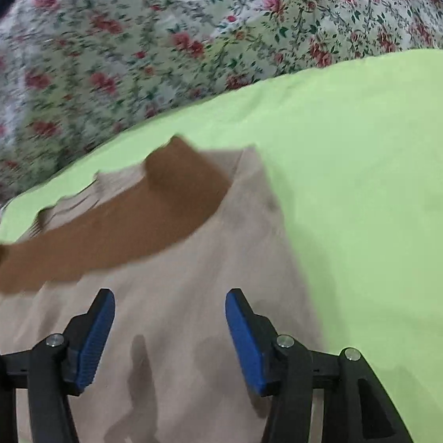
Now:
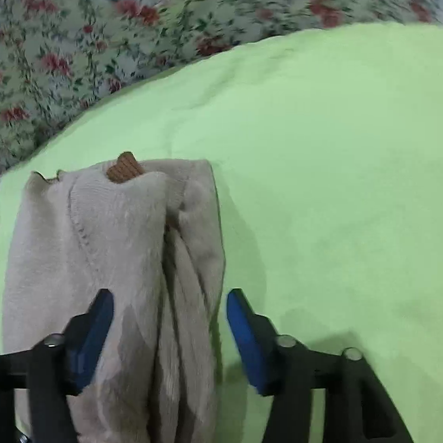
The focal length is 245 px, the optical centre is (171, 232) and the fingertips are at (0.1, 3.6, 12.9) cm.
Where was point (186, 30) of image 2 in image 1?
[221, 66]
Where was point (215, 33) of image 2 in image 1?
[241, 72]
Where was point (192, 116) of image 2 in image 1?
[232, 127]
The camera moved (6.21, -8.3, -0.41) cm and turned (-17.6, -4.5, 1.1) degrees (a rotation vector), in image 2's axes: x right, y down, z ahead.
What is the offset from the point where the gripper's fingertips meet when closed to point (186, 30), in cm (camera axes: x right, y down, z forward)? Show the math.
Same point in image 1: (221, 66)
Lens distortion: large, but it mostly cancels out here
Corrected for the turn = (221, 66) rotated by (17.6, 4.5, -1.1) degrees = (257, -87)
Parallax in y = -87 - 30 = -117 px
Pixels from centre = -87 - 232 = -319 px
Depth = (focal length × move down - pixels from centre × move ahead) / parallax = (245 × (-8.3) - (-319) × (-0.41)) / (-117) = (-2033.5 - 130.79) / (-117) = -2164.29 / (-117) = 18.5 cm
Right of the camera ≈ 1.6 cm
Down from the camera ≈ -20.7 cm
From the fingertips = (right, down, depth) - fingertips = (1.6, -20.7, 18.5) - (0.1, 3.6, 12.9) = (1.5, -24.3, 5.6) cm
Is that point where the fingertips would close? no
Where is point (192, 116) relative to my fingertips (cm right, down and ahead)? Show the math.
Same point in image 1: (232, 127)
Lens distortion: large, but it mostly cancels out here
Corrected for the turn = (232, 127) rotated by (17.6, 4.5, -1.1) degrees = (266, 14)
Parallax in y = 14 - 116 = -102 px
Pixels from centre = 14 - 232 = -218 px
Depth = (focal length × move down - pixels from centre × move ahead) / parallax = (245 × (-8.3) - (-218) × (-0.41)) / (-102) = (-2033.5 - 89.38) / (-102) = -2122.88 / (-102) = 20.8 cm
Right of the camera ≈ 2.0 cm
Down from the camera ≈ -10.8 cm
From the fingertips = (right, down, depth) - fingertips = (2.0, -10.8, 20.8) - (0.1, 3.6, 12.9) = (1.9, -14.4, 7.9) cm
Is that point where the fingertips would close? no
